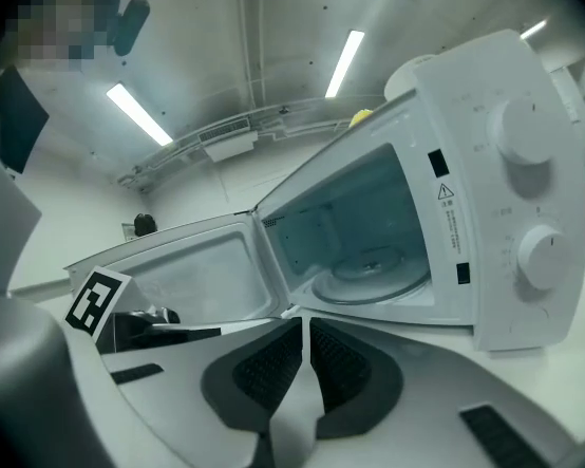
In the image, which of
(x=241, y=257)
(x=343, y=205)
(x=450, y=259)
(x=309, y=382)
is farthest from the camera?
(x=343, y=205)

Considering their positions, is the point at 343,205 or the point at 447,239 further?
the point at 343,205

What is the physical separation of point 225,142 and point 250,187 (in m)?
0.95

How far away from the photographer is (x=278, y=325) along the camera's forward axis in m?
0.09

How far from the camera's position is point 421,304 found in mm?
131

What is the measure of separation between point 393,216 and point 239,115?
113.00 inches

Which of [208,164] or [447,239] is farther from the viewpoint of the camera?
[208,164]

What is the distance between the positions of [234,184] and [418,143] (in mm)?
3310

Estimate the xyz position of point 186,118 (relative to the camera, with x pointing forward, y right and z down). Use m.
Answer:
(2.085, -1.773, -1.909)

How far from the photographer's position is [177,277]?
0.737 feet

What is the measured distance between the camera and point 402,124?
10.6cm

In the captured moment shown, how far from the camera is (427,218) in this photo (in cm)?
11.4

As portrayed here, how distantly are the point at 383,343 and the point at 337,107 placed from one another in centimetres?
377.6

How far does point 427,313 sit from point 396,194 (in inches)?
11.74

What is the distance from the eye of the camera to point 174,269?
224 mm

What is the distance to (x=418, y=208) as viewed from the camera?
0.389 feet

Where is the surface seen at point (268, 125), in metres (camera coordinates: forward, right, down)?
(2.654, -0.464, -2.013)

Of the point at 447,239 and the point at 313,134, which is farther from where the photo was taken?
the point at 313,134

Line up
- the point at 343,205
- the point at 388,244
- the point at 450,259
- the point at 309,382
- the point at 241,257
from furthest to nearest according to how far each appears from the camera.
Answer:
the point at 343,205 > the point at 388,244 > the point at 241,257 > the point at 309,382 > the point at 450,259

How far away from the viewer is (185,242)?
23.8 cm

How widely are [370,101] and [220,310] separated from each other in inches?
163.93

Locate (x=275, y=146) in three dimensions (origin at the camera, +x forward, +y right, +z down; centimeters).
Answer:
(306.5, -37.5, -179.8)

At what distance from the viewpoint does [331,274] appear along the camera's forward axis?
364 mm
